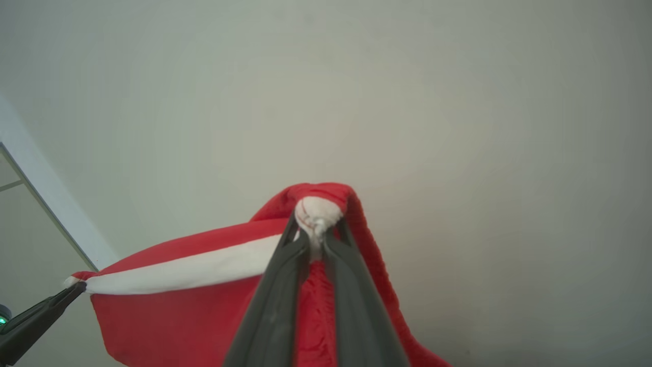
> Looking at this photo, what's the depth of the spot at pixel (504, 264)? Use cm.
Roughly 26.5 centimetres from the viewpoint.
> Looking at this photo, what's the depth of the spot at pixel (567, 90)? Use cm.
Roughly 18.6 centimetres from the viewpoint.
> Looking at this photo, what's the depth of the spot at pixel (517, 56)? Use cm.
Roughly 19.0 centimetres from the viewpoint.
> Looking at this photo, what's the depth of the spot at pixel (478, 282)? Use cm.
Roughly 28.6 centimetres from the viewpoint.
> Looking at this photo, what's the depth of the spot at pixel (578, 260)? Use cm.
Roughly 23.4 centimetres from the viewpoint.
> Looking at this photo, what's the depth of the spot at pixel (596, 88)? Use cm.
Roughly 17.9 centimetres from the viewpoint.
